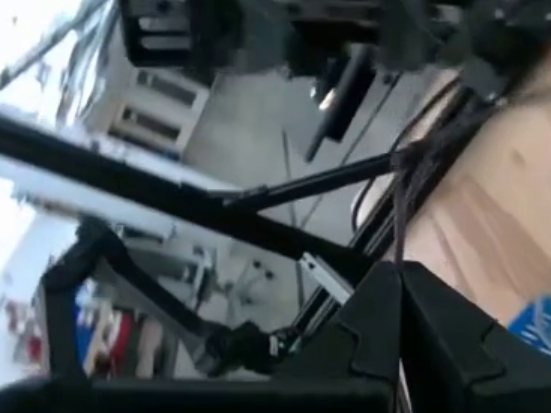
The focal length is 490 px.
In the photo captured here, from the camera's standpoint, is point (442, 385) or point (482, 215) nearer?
point (442, 385)

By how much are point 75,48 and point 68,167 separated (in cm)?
461.4

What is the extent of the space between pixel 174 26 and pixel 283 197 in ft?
1.329

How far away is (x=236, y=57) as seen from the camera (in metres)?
0.219

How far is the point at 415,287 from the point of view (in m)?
0.086

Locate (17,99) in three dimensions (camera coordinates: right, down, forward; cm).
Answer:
(-214.7, -90.2, 445.0)

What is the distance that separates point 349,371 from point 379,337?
0.42 inches

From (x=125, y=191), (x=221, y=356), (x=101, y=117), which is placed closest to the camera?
(x=125, y=191)

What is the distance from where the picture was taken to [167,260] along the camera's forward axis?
3595mm

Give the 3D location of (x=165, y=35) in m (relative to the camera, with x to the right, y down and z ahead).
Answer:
(-0.052, -0.084, 0.246)

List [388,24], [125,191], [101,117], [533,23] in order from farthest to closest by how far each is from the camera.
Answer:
1. [101,117]
2. [125,191]
3. [533,23]
4. [388,24]

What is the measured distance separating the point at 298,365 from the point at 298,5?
0.731 ft

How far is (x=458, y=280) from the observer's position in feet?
1.732

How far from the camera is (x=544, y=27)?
513 mm

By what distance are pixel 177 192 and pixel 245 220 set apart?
9.2cm

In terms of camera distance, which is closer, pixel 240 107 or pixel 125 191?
pixel 125 191

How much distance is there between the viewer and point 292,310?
3220 millimetres

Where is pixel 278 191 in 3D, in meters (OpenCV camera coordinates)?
(0.006, -0.019, 0.635)

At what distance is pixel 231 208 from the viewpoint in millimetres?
644

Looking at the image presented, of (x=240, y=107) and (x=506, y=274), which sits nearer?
(x=506, y=274)

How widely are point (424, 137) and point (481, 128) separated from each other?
98 mm

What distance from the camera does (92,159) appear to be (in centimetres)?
60.3

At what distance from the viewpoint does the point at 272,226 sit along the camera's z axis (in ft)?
2.173
